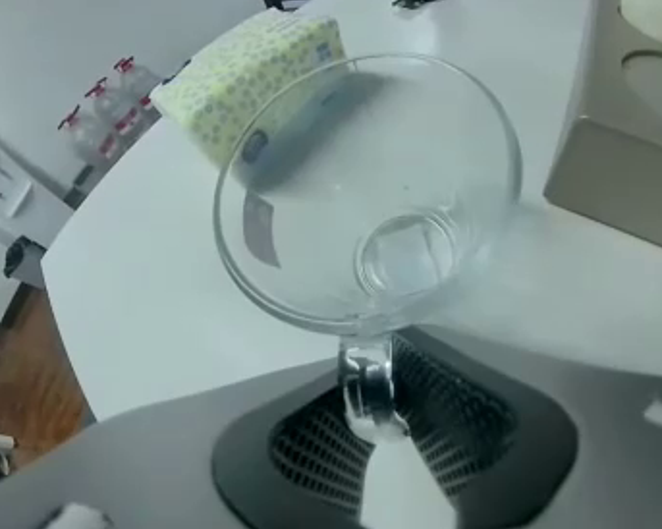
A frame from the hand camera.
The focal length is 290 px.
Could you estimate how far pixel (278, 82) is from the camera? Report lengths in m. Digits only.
0.169
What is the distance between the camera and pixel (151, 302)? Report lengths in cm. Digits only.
20.3
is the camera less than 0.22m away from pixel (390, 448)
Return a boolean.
true
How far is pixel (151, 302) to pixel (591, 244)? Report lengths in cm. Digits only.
28.2
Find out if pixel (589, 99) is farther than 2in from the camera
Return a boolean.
true
